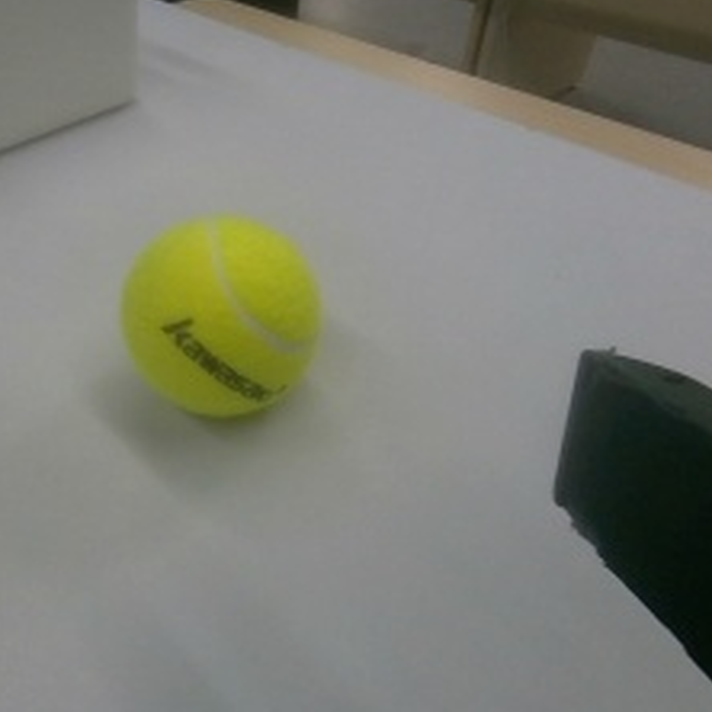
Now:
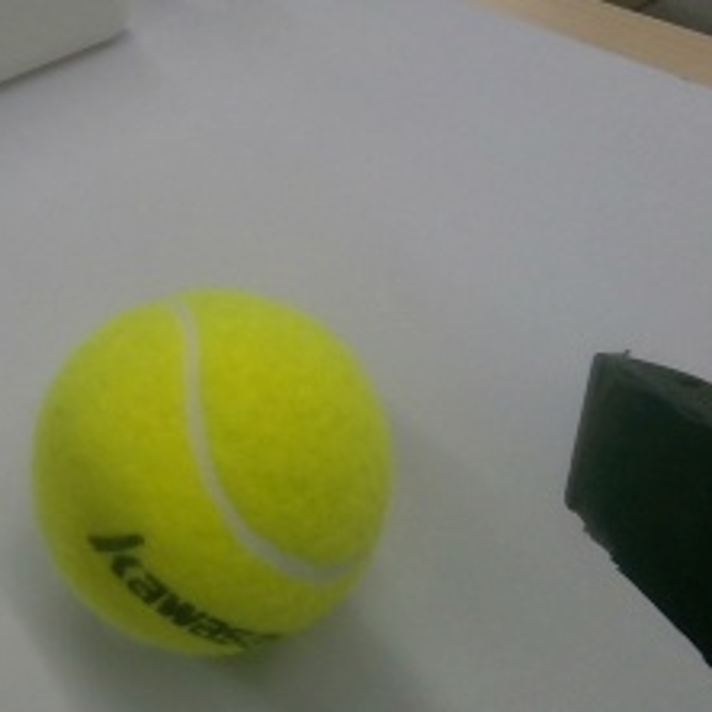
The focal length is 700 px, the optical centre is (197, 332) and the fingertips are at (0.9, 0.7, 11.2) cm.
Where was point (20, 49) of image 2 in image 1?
[61, 109]
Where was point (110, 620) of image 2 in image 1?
[168, 388]
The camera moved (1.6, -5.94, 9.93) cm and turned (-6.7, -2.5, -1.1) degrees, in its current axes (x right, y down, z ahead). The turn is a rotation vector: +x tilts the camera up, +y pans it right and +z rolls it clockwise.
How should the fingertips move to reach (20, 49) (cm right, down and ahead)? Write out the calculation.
Same point in image 1: (61, 109)
Lens distortion: small
Without the rotation = (61, 109) rotated by (6.7, 2.5, 1.1) degrees = (92, 15)
Parallax in x = 92 − 20 = 72 px
Pixels from centre = 92 − 197 = -105 px
Depth = (focal length × move right − pixels from centre × move ahead) / parallax = (700 × 1.6 − (-105) × 9.93) / 72 = (1120 − (-1042.65)) / 72 = 2162.65 / 72 = 30.0 cm
Right of the camera = (x − centre x) × depth / focal length = (20 − 197) × 30.0 / 700 = -7.6 cm
Down from the camera = (y − centre y) × depth / focal length = (49 − 332) × 30.0 / 700 = -12.1 cm
From the fingertips = (right, down, depth) − fingertips = (-7.6, -12.1, 30.0) − (0.9, 0.7, 11.2) = (-8.5, -12.8, 18.8) cm
Would closing now pinch that exact spot? no
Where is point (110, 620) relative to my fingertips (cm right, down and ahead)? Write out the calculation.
Same point in image 1: (168, 388)
Lens distortion: small
Without the rotation = (168, 388) rotated by (6.7, 2.5, 1.1) degrees = (198, 306)
Parallax in y = 306 − 620 = -314 px
Pixels from centre = 306 − 332 = -26 px
Depth = (focal length × move down − pixels from centre × move ahead) / parallax = (700 × (-5.94) − (-26) × 9.93) / (-314) = (-4158 − (-258.18)) / (-314) = -3899.82 / (-314) = 12.4 cm
Right of the camera = (x − centre x) × depth / focal length = (110 − 197) × 12.4 / 700 = -1.5 cm
Down from the camera = (y − centre y) × depth / focal length = (620 − 332) × 12.4 / 700 = 5.1 cm
From the fingertips = (right, down, depth) − fingertips = (-1.5, 5.1, 12.4) − (0.9, 0.7, 11.2) = (-2.4, 4.4, 1.2) cm
Would closing now pinch that exact spot? no
